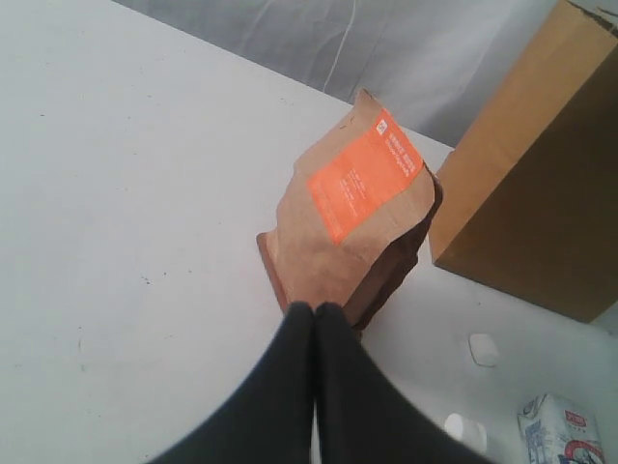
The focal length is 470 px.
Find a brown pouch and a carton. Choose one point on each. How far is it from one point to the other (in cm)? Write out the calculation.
Brown pouch: at (352, 212), depth ≈ 33.8 cm
Carton: at (565, 440), depth ≈ 37.1 cm
Difference across the image ≈ 24.3 cm
Depth difference = 37.1 - 33.8 = 3.3 cm
Distance = sqrt(difference across the image^2 + depth difference^2) = sqrt(24.3^2 + 3.3^2) = 24.5 cm
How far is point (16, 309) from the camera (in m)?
0.31
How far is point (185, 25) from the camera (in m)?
0.79
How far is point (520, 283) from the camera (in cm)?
53.0
